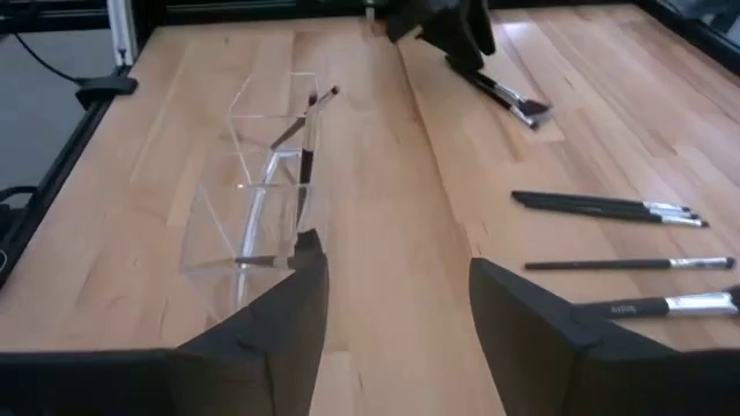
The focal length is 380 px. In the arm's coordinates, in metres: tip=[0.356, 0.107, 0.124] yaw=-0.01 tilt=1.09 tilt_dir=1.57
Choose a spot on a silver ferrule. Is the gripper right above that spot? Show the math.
Silver ferrule: pixel (710, 304)
Spot straight below the gripper: (390, 407)
Gap right in the image ≈ 0.210 m
Gap up in the image ≈ 0.059 m
Image right, in the arm's axes = (cos(yaw), sin(yaw)) = (cos(-0.01), sin(-0.01)) = (1.000, -0.010)
Image up, in the arm's axes = (-sin(yaw), cos(yaw)) = (0.010, 1.000)
Move = gap right × image right + gap up × image up = 0.210 × (1.000, -0.010) + 0.059 × (0.010, 1.000) = (0.211, 0.057) m
Goal = tip + move = (0.356, 0.107) + (0.211, 0.057) = (0.567, 0.164) m
Distance to move = √(0.211² + 0.057²) = 0.219 m
Lined up (within 0.02 m)? 0.219 ≥ 0.02, so no
